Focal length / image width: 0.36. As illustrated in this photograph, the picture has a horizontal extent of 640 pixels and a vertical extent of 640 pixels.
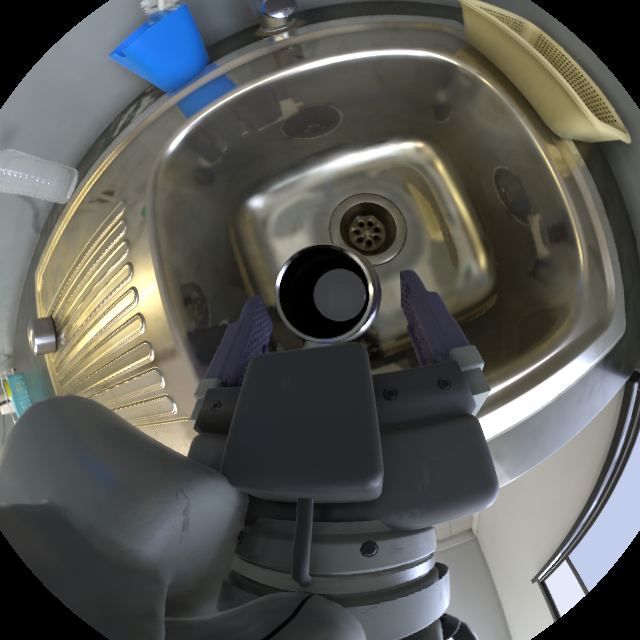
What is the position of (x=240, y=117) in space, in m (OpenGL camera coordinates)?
(-0.086, 0.219, -0.171)

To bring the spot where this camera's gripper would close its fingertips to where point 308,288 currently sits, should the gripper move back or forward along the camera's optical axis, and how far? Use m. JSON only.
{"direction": "forward", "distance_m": 0.071}

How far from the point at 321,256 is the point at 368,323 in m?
0.05

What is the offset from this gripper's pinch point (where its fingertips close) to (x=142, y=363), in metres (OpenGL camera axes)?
(-0.178, -0.056, -0.015)

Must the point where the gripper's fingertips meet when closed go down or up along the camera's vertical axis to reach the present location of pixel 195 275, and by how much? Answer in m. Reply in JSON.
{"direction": "up", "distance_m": 0.030}

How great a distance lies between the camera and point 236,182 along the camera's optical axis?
0.885 feet

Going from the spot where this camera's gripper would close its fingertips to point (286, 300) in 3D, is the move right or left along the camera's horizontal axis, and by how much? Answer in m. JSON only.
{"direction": "left", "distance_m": 0.027}

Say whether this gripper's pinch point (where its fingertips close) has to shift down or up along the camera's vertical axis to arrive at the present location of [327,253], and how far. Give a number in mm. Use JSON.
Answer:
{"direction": "up", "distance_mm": 24}

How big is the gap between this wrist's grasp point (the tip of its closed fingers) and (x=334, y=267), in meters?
0.09

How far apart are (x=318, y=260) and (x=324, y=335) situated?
7.5cm

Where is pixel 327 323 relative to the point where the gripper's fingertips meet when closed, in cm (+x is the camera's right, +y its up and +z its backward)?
(-0.1, -1.8, -6.9)

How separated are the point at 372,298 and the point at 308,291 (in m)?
0.13

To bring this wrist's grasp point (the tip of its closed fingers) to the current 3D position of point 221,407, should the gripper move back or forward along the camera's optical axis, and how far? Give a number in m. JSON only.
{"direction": "back", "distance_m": 0.083}

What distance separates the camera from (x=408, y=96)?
0.18m

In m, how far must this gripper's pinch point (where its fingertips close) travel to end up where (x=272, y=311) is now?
0.19

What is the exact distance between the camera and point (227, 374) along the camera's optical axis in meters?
0.10

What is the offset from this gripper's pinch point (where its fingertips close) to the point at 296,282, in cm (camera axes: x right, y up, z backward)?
(-2.6, 1.5, -1.8)

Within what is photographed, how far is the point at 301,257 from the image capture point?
12.0 centimetres

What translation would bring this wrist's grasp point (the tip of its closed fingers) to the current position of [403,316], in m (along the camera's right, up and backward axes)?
(0.111, -0.009, -0.159)

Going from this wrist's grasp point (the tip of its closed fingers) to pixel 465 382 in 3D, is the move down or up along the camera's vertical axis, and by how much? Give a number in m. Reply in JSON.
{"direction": "down", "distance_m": 0.034}
